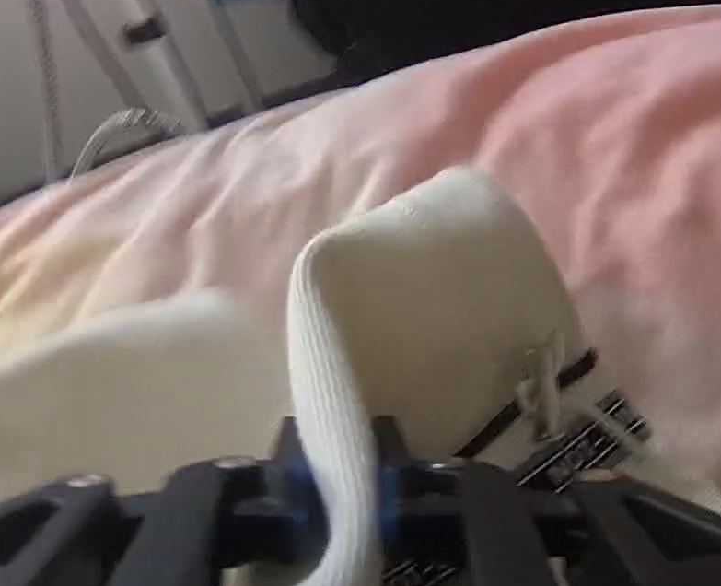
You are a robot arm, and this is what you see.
i need the depth for the surface at (160, 193) 10.8 inches
i need the depth for the surface at (491, 576) 2.7 inches
i need the depth for the surface at (320, 349) 4.6 inches
i need the depth for the surface at (174, 410) 6.7 inches
i need the depth for the surface at (238, 22) 38.5 inches
i need the depth for the surface at (710, 58) 9.7 inches
Let me know whether the surface at (461, 355) is farther from the camera than 4 inches. yes
